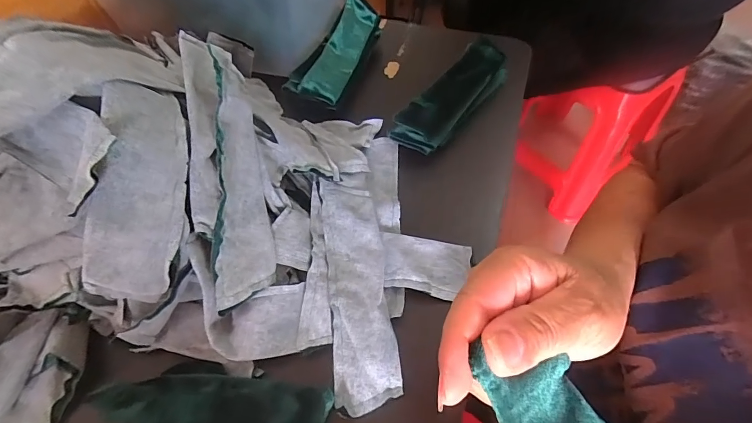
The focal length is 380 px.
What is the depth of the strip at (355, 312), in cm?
31.1
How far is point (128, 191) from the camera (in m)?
0.24
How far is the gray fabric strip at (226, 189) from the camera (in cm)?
30.6
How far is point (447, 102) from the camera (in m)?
0.40
